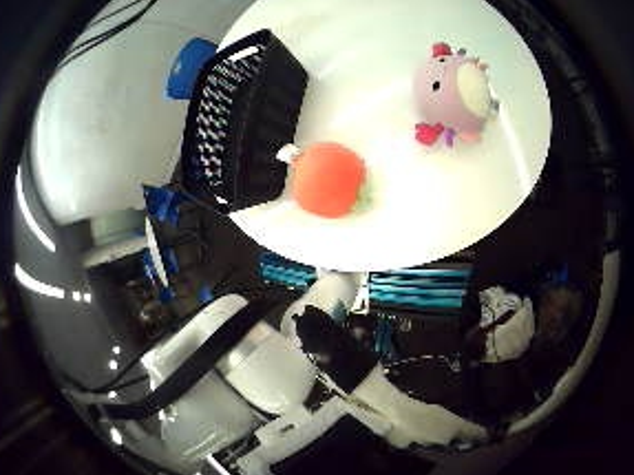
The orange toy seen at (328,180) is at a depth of 21.4 cm.
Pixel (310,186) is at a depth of 22.3 cm.
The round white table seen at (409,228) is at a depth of 26.3 cm.
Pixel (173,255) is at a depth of 221.1 cm.
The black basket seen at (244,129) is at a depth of 20.6 cm.
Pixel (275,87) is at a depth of 21.2 cm.
